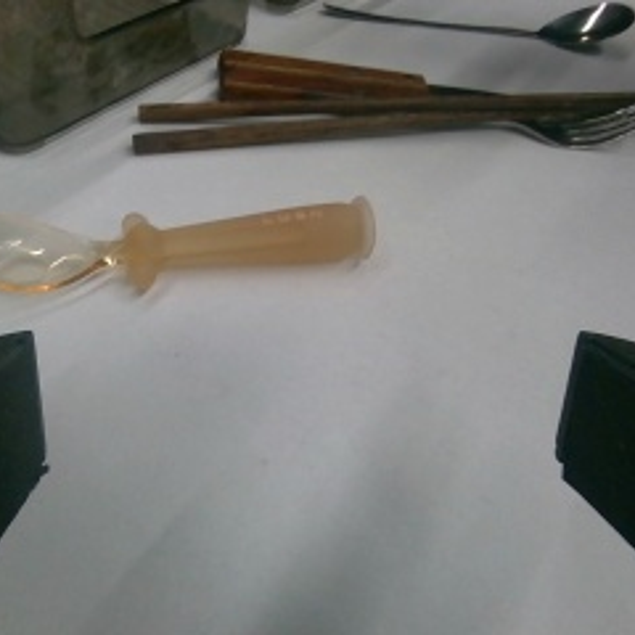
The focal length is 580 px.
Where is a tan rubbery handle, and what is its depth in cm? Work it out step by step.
Location: (308, 234)
Edge pixels: (120, 255), (373, 235)
Apparent size = sqrt((373 - 120)^2 + (255 - 235)^2) = 254 px
Real size: about 8.5 cm
Distance from the camera = focal length * real size / apparent size = 580 * 8.5 / 254 = 19.4 cm
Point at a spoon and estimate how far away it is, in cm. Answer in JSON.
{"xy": [11, 252], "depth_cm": 18.0}
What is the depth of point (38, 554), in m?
0.126
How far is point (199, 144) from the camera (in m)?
0.227
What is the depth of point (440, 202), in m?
0.227
